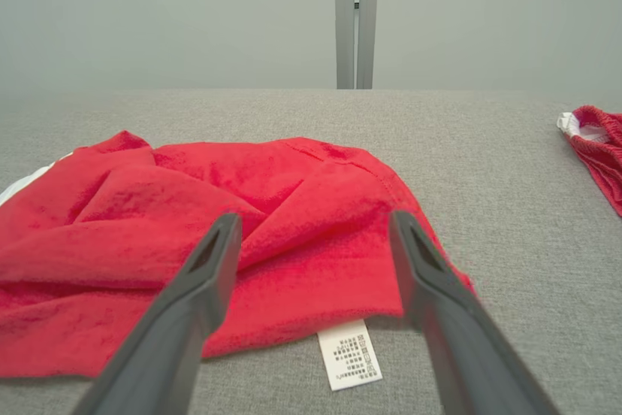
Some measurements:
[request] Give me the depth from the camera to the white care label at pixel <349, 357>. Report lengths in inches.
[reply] About 7.3 in
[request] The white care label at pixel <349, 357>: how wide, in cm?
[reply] About 2.6 cm
